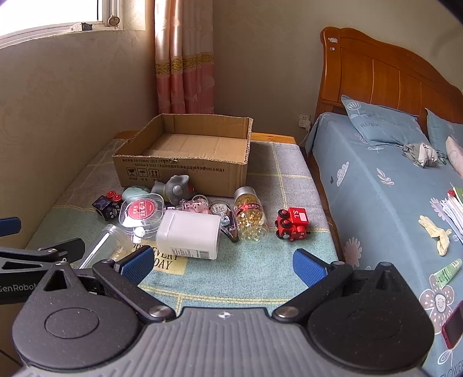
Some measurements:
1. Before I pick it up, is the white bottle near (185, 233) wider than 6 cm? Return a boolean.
True
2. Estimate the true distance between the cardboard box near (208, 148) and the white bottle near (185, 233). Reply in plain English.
About 28.6 cm, straight-line.
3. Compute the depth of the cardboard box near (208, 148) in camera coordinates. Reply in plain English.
51.3 cm.
